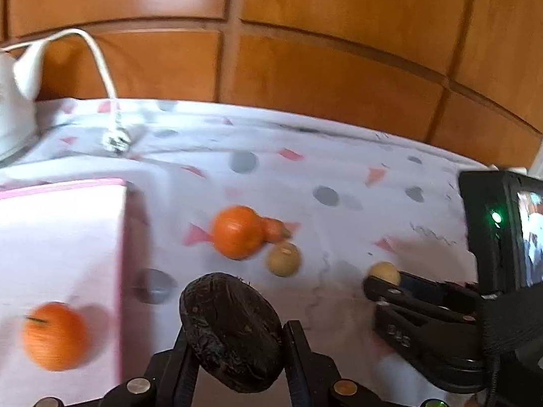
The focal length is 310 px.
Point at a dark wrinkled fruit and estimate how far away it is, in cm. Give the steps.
Position in the image: (230, 325)
Endpoints: (202, 276), (267, 388)
Size in pixels = sqrt((267 - 202)^2 + (388 - 276)^2) = 129 px
Real size ≈ 4.5 cm
Distance = focal length * real size / size in pixels = 310 * 4.5 / 129 = 10.8 cm
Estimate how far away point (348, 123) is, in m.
0.460
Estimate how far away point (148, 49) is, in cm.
37.1
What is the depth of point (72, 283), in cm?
19.4
